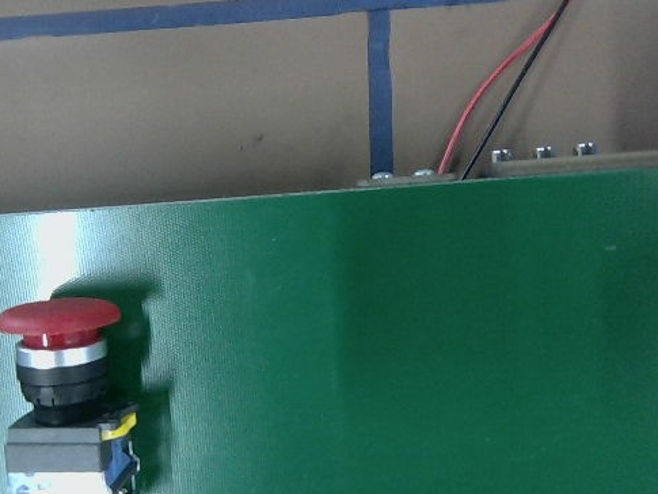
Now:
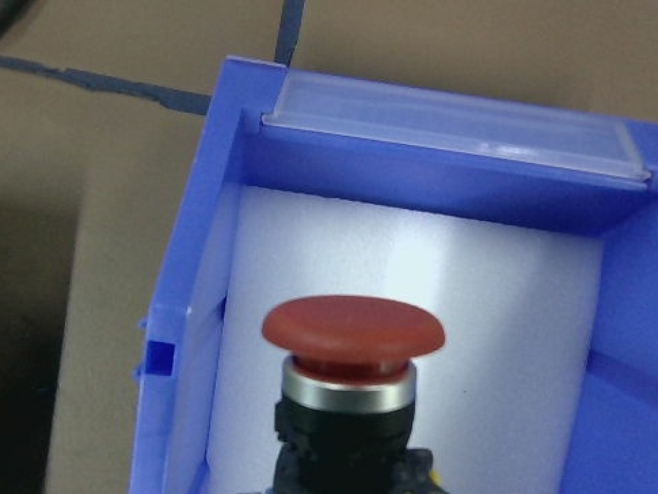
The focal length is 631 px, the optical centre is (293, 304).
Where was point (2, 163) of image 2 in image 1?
[630, 94]
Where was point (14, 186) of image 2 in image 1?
[648, 117]
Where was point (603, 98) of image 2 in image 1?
out of view
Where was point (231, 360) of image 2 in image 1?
out of view
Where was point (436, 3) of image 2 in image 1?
out of view
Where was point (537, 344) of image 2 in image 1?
out of view
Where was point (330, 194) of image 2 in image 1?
out of view
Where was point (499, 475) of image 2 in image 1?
out of view
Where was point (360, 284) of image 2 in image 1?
out of view
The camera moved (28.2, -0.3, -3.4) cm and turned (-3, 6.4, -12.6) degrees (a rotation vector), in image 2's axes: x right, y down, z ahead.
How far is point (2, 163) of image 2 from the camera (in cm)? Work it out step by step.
Same point in image 1: (630, 94)
Lens distortion: small
Corrected for the turn = (630, 94) rotated by (3, -6.4, 12.6) degrees = (588, 138)
Shift in x = 588 - 2 = 586 px
Pixels from centre = 588 - 293 = 295 px
Depth = (focal length * move right - pixels from centre * move ahead) / shift = (631 * 28.2 - 295 * (-3.4)) / 586 = (17794.2 - (-1003)) / 586 = 18797.2 / 586 = 32.1 cm
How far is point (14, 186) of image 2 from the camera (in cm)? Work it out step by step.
Same point in image 1: (648, 117)
Lens distortion: small
Corrected for the turn = (648, 117) rotated by (3, -6.4, 12.6) degrees = (598, 164)
Shift in x = 598 - 14 = 584 px
Pixels from centre = 598 - 293 = 305 px
Depth = (focal length * move right - pixels from centre * move ahead) / shift = (631 * 28.2 - 305 * (-3.4)) / 584 = (17794.2 - (-1037)) / 584 = 18831.2 / 584 = 32.2 cm
